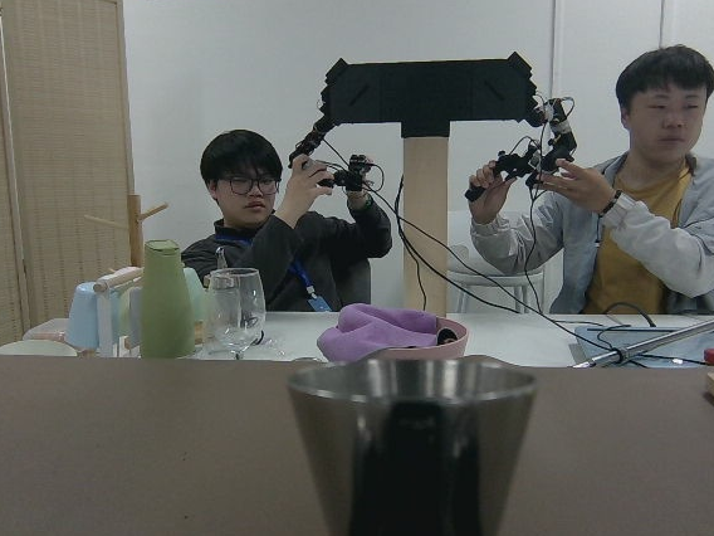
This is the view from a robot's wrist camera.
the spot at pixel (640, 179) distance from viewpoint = 1.38 m
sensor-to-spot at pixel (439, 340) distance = 0.79 m
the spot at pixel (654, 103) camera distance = 1.26 m
